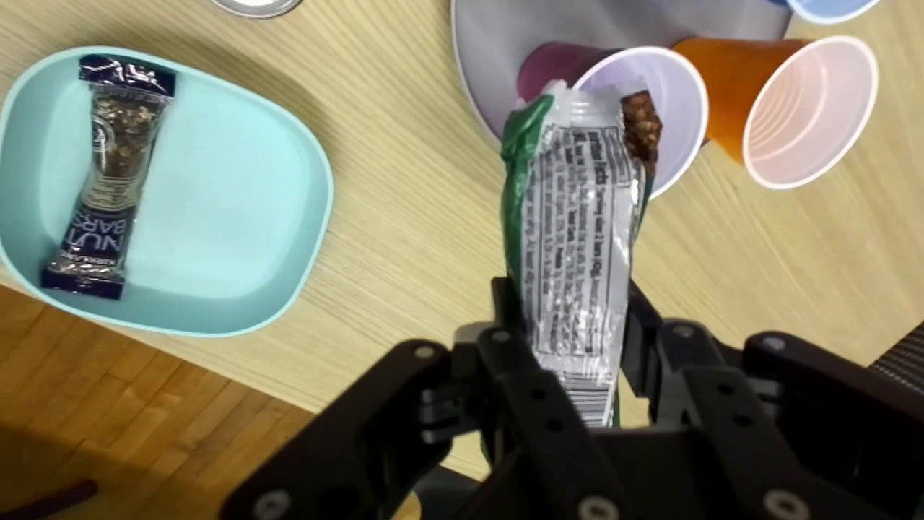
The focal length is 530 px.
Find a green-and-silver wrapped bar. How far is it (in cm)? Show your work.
Location: (578, 216)
Edge pixels: (505, 254), (631, 254)
Size in pixels = 631 - 505 = 126 px
True size ≈ 3.2 cm
Distance = focal length × true size / size in pixels = 530 × 3.2 / 126 = 13.5 cm
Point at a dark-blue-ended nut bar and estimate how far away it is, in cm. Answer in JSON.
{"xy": [119, 170], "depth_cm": 33.3}
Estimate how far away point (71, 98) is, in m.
0.321
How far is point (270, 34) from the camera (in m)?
0.331
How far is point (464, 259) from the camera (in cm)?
44.9
